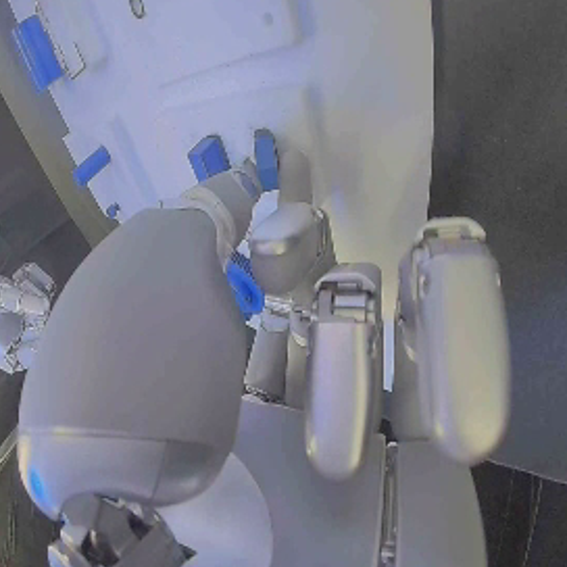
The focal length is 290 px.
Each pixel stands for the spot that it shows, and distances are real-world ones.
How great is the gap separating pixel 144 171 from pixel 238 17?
0.160 meters

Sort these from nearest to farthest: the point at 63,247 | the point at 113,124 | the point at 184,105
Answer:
the point at 184,105, the point at 113,124, the point at 63,247

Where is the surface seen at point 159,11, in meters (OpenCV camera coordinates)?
(-0.063, -0.117, 0.112)

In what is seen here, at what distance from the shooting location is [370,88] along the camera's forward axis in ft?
0.330

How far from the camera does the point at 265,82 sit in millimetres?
119

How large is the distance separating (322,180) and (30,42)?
0.298 metres

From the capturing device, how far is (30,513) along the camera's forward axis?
0.597m

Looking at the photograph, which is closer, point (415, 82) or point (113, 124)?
point (415, 82)

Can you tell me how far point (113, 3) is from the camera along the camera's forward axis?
0.399 feet

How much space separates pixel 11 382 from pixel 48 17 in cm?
111.9

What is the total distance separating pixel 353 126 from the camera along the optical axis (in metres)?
0.114

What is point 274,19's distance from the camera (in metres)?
0.095

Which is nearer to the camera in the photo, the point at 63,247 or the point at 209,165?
the point at 209,165

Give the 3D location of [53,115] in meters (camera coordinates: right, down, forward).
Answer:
(-0.354, -0.204, 0.309)

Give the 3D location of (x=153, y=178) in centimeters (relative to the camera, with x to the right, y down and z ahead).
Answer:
(-11.1, -7.2, 21.8)

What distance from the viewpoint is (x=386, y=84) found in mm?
97

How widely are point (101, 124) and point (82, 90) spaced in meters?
0.037

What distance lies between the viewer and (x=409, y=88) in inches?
3.68

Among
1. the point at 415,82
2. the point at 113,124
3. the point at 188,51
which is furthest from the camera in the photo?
the point at 113,124

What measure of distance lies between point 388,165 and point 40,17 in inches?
12.05

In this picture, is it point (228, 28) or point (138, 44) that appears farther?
point (138, 44)

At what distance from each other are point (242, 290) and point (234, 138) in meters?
0.106

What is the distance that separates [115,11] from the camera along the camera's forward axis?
0.126 meters
